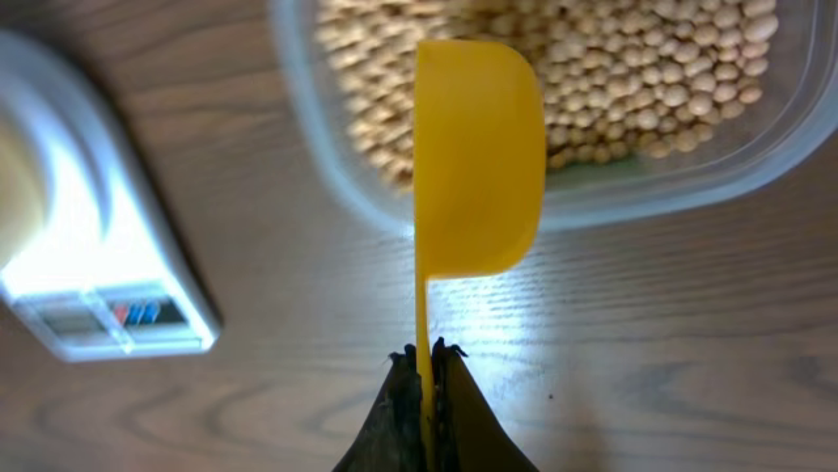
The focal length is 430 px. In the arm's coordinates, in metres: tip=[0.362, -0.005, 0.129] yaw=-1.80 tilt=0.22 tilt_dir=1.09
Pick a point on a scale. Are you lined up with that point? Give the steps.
Scale: pixel (100, 289)
Spot straight below the gripper: (475, 204)
Offset right in the image ≈ -0.246 m
Offset up in the image ≈ -0.072 m
Image right, in the arm's axes = (cos(yaw), sin(yaw)) = (cos(-1.80), sin(-1.80)) = (-0.227, -0.974)
Image up, in the arm's axes = (-sin(yaw), cos(yaw)) = (0.974, -0.227)
Move = offset right * image right + offset up * image up = -0.246 * (-0.227, -0.974) + (-0.072) * (0.974, -0.227) = (-0.014, 0.256) m
New position = tip + move = (0.362, -0.005) + (-0.014, 0.256) = (0.348, 0.251) m
Distance to move = sqrt((-0.014)^2 + 0.256^2) = 0.256 m
Lined up (within 0.02 m)? 0.256 >= 0.02, so no
